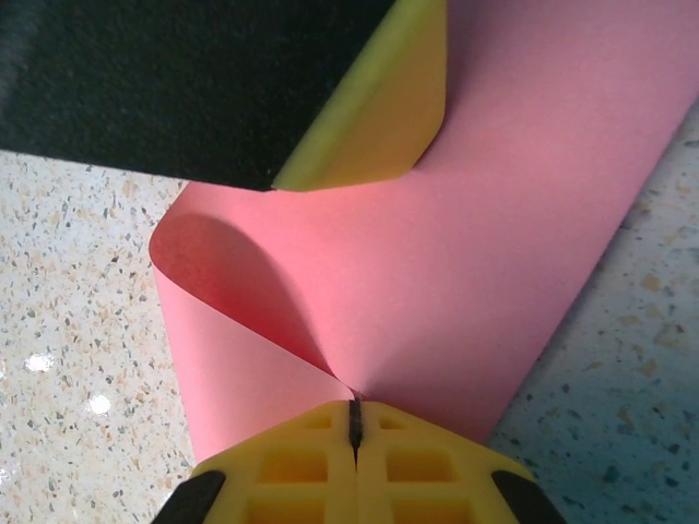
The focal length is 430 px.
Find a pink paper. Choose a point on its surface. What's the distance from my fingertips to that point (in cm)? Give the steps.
Where the fingertips would meet: pixel (357, 425), depth ≈ 9.3 cm
Pink paper: pixel (421, 288), depth ≈ 9.0 cm
Forward = object depth - fingertip depth = 9.0 - 9.3 = -0.3 cm
Right of the fingertips ≈ 1.3 cm
Down from the fingertips ≈ -3.0 cm
Total distance = √(forward² + right² + down²) = √((-0.3)² + 1.3² + (-3.0)²) = 3.3 cm
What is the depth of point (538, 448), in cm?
8.2
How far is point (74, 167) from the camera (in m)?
0.141
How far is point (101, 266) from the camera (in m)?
0.136
